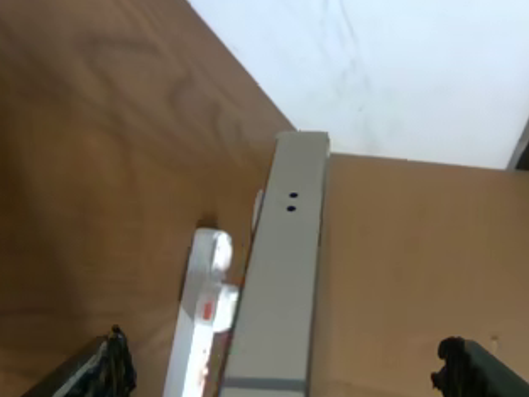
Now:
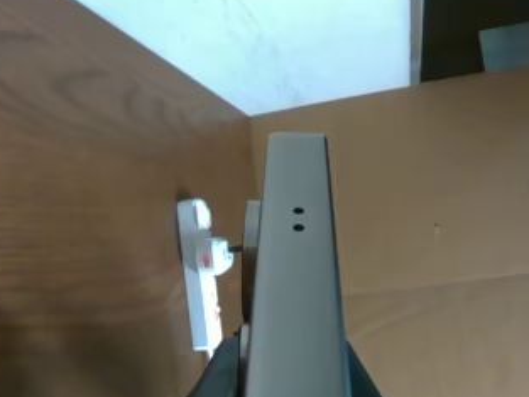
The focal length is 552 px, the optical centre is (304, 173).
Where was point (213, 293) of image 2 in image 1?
[206, 350]
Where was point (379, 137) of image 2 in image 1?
[454, 217]
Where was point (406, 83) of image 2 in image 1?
[502, 165]
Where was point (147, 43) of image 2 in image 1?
[221, 32]
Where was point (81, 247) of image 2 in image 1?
[44, 259]
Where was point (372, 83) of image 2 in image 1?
[465, 154]
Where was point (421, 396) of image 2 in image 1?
out of view
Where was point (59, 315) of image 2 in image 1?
out of view
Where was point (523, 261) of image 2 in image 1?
out of view
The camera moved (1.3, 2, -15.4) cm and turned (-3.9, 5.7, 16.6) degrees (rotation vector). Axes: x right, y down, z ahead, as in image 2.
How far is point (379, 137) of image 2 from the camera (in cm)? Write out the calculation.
Same point in image 1: (454, 217)
Lens distortion: small
With the camera's turn undone = (454, 217) rotated by (3.9, -5.7, -16.6) degrees = (398, 143)
Disparity in x = 398 − 379 = 19 px
Pixels from centre = 398 − 304 = 94 px
Depth = (focal length × move right − pixels from centre × move ahead) ÷ disparity = (552 × 1.3 − 94 × (-15.4)) ÷ 19 = (717.6 − (-1447.6)) ÷ 19 = 2165.2 ÷ 19 = 114.0 cm
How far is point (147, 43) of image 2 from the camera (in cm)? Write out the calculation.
Same point in image 1: (221, 32)
Lens distortion: small
With the camera's turn undone = (221, 32) rotated by (3.9, -5.7, -16.6) degrees = (118, 27)
Disparity in x = 118 − 147 = -29 px
Pixels from centre = 118 − 304 = -186 px
Depth = (focal length × move right − pixels from centre × move ahead) ÷ disparity = (552 × 1.3 − (-186) × (-15.4)) ÷ (-29) = (717.6 − 2864.4) ÷ (-29) = -2146.8 ÷ (-29) = 74.0 cm
